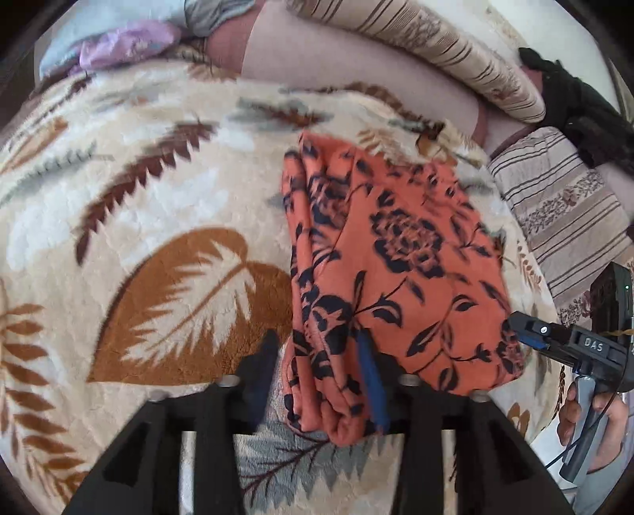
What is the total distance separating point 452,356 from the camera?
14.3cm

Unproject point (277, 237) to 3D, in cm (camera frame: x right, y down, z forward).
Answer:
(-3.1, -2.8, 19.2)

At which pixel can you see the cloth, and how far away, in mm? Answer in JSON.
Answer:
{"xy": [396, 258], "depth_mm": 165}

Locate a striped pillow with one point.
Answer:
[436, 52]

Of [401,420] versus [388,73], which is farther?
[388,73]

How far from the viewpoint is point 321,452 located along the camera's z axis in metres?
0.121

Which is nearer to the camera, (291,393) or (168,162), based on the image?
(291,393)

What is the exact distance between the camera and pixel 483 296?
0.592 feet

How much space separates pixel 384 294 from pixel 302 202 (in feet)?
0.289

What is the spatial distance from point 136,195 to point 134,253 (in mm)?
60

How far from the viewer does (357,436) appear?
0.308ft

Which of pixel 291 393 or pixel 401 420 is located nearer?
pixel 401 420

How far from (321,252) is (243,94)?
329 millimetres

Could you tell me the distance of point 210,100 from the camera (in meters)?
0.260

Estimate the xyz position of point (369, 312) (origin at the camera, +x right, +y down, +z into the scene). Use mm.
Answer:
(31, 23, 137)

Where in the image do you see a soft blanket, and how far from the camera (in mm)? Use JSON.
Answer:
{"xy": [159, 178], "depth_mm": 176}

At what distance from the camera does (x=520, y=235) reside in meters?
0.424

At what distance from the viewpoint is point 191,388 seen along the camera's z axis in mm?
118

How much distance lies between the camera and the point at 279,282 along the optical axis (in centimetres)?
17.4
